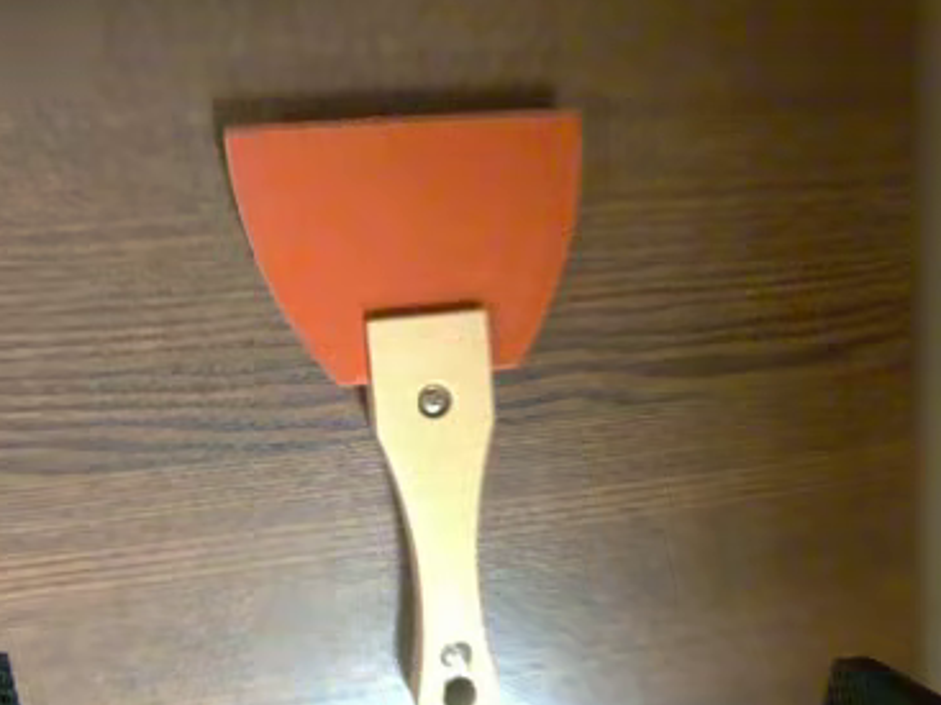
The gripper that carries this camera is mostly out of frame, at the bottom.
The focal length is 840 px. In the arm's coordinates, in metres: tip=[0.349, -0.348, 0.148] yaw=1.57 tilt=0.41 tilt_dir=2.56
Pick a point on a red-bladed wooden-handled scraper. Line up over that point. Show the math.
Red-bladed wooden-handled scraper: at (408, 214)
Spot straight below the gripper: (292, 462)
Offset right in the image ≈ 0.031 m
Offset up in the image ≈ 0.072 m
Image right, in the arm's axes = (cos(yaw), sin(yaw)) = (cos(1.57), sin(1.57)) = (0.001, 1.000)
Image up, in the arm's axes = (-sin(yaw), cos(yaw)) = (-1.000, 0.001)
Move = offset right * image right + offset up * image up = 0.031 * (0.001, 1.000) + 0.072 * (-1.000, 0.001) = (-0.072, 0.031) m
Goal = tip + move = (0.349, -0.348) + (-0.072, 0.031) = (0.277, -0.317) m
Length of the move = sqrt((-0.072)^2 + 0.031^2) = 0.078 m
Lined up before the move (within 0.02 m)? 0.078 >= 0.02, so no
